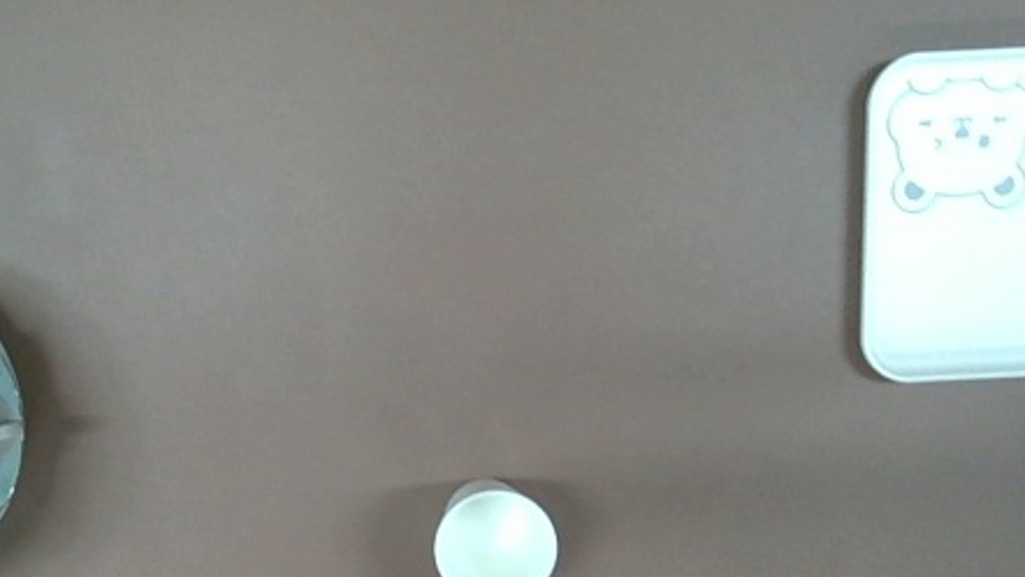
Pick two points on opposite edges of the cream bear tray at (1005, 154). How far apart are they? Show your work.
True span ~ 22.1 cm
Opposite edges: (1001, 52), (1001, 376)
Span in pixels = 376 - 52 = 324 px
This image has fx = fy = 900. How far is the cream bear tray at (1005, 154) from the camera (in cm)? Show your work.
Distance from the camera = focal length * true span / span in pixels = 900 * 22.1 / 324 = 61.4 cm
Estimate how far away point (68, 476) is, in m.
0.656
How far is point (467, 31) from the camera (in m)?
0.606
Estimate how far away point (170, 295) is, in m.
0.635
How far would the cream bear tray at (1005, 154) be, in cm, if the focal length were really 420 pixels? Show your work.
Distance from the camera = focal length * true span / span in pixels = 420 * 22.1 / 324 = 28.6 cm
